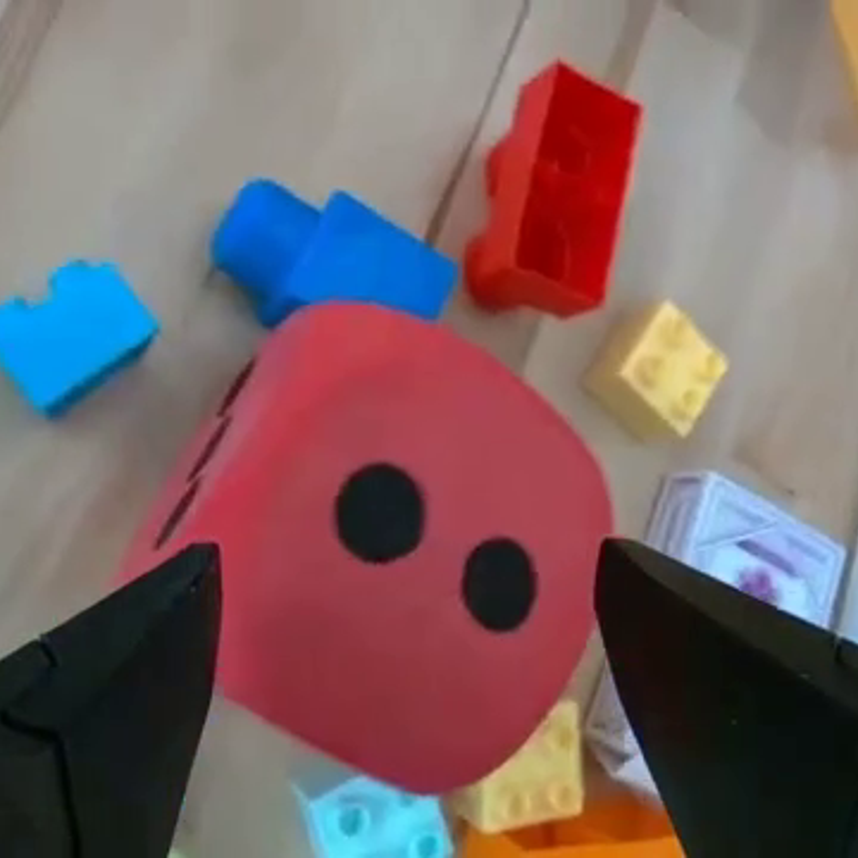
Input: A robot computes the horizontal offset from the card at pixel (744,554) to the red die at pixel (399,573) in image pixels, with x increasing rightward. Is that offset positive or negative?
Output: negative
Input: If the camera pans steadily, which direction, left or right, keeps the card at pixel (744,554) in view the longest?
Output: right
